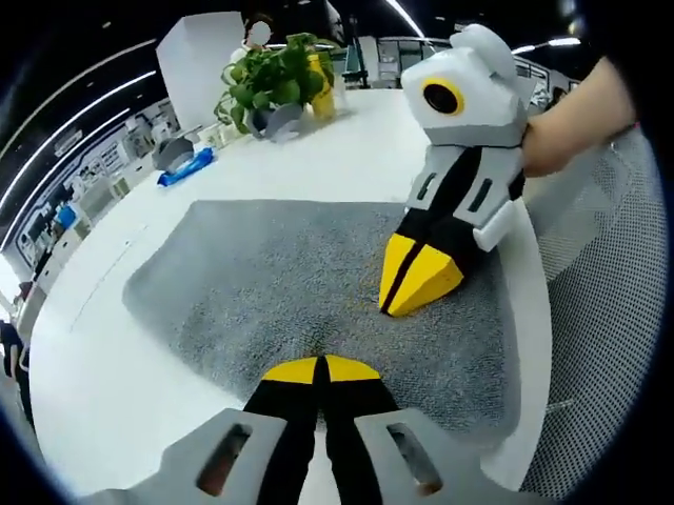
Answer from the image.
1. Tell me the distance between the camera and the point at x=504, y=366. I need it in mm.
about 90 mm
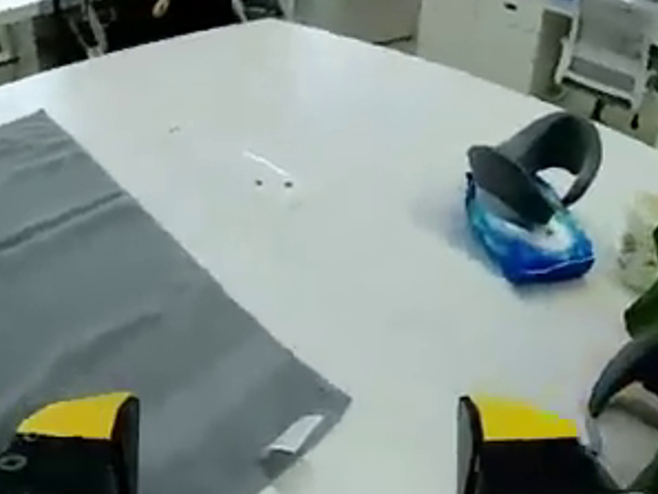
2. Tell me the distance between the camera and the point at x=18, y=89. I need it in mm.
about 755 mm
